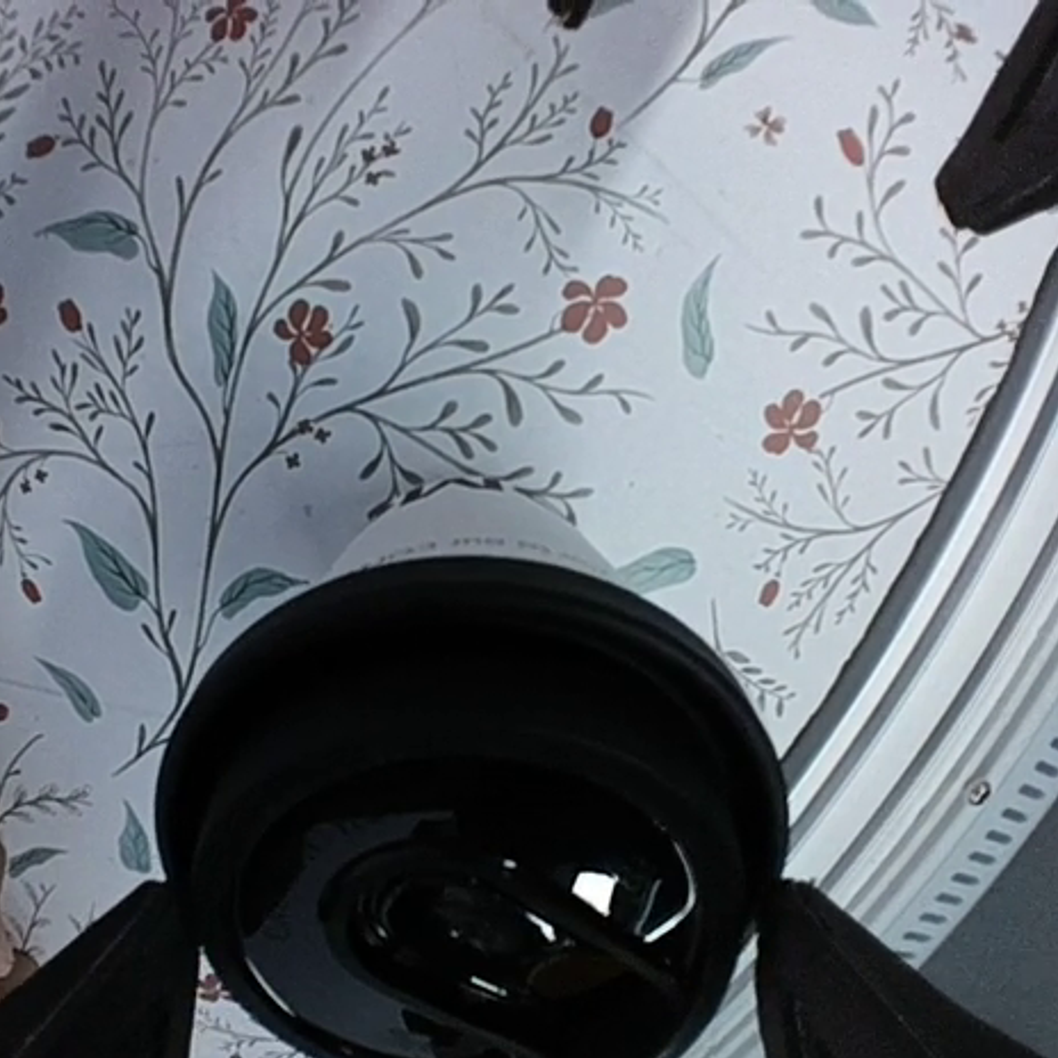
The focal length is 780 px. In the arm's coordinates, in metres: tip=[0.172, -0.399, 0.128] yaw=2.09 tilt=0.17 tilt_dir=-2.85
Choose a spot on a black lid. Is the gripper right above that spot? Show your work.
Black lid: at (470, 808)
Spot straight below the gripper: (475, 929)
Error right in the image ≈ 0.000 m
Error up in the image ≈ 0.026 m
Image right, in the arm's axes = (cos(yaw), sin(yaw)) = (cos(2.09), sin(2.09)) = (-0.496, 0.868)
Image up, in the arm's axes = (-sin(yaw), cos(yaw)) = (-0.868, -0.496)
Move = error right × image right + error up × image up = 0.000 × (-0.496, 0.868) + 0.026 × (-0.868, -0.496) = (-0.023, -0.013) m
Target = tip + move = (0.172, -0.399) + (-0.023, -0.013) = (0.149, -0.412) m
Distance to move = √((-0.023)² + (-0.013)²) = 0.026 m
Lined up (within 0.02 m)? 0.026 ≥ 0.02, so no
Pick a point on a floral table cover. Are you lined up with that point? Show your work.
Floral table cover: at (142, 295)
Spot straight below the gripper: (475, 929)
Error right in the image ≈ -0.082 m
Error up in the image ≈ 0.086 m
Image right, in the arm's axes = (cos(yaw), sin(yaw)) = (cos(2.09), sin(2.09)) = (-0.496, 0.868)
Image up, in the arm's axes = (-sin(yaw), cos(yaw)) = (-0.868, -0.496)
Move = error right × image right + error up × image up = -0.082 × (-0.496, 0.868) + 0.086 × (-0.868, -0.496) = (-0.034, -0.114) m
Target = tip + move = (0.172, -0.399) + (-0.034, -0.114) = (0.138, -0.513) m
Distance to move = √((-0.034)² + (-0.114)²) = 0.119 m
Lined up (within 0.02 m)? 0.119 ≥ 0.02, so no
